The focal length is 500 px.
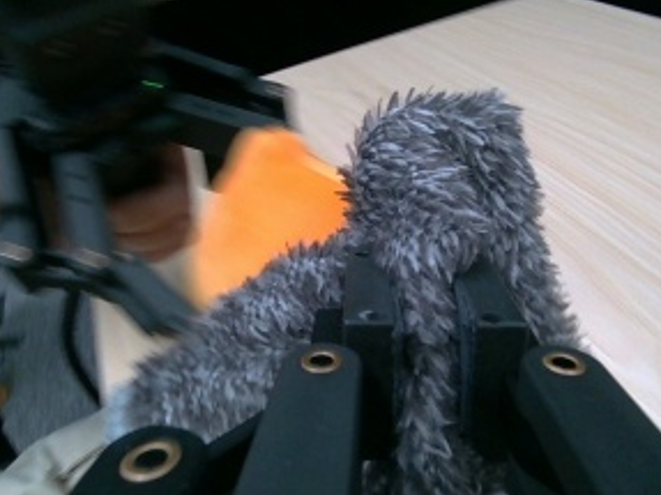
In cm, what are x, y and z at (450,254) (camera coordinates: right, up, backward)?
(2.0, -0.1, -8.3)

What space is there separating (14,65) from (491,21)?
1.775 feet

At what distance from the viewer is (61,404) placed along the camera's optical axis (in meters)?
1.123

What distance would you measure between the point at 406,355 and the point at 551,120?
0.375 metres

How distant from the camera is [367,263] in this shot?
0.088 metres

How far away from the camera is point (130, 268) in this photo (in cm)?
15.4

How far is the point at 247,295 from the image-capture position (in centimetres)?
9.3

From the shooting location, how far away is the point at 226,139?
7.46 inches

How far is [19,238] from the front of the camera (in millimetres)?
157

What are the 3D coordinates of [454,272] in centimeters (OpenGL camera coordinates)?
(2.1, -0.4, -8.3)

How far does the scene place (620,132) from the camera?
365 millimetres

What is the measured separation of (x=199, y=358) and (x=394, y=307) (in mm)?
36

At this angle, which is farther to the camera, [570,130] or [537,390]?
[570,130]

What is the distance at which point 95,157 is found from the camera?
183mm

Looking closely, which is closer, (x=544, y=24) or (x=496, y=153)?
(x=496, y=153)

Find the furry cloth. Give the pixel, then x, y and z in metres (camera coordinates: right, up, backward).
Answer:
(441, 199), at (0.019, 0.008, -0.087)

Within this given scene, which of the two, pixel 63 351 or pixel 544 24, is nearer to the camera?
pixel 544 24

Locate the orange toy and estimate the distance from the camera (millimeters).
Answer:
(270, 206), 133 millimeters

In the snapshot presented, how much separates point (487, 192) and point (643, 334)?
19.8 centimetres
